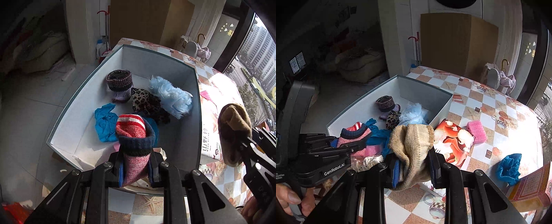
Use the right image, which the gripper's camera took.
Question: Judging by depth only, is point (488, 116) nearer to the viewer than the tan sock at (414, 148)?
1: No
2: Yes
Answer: 1

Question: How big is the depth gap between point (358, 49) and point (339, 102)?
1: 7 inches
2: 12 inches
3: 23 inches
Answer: 2

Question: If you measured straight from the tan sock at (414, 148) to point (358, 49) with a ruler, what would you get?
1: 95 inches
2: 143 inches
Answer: 1

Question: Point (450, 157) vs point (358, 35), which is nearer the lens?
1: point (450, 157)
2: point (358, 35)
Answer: 1

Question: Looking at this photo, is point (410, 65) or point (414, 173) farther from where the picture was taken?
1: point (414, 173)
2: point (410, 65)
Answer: 2

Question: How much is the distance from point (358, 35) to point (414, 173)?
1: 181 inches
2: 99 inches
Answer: 2

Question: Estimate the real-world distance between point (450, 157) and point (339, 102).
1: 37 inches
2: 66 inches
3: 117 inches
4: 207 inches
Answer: 2

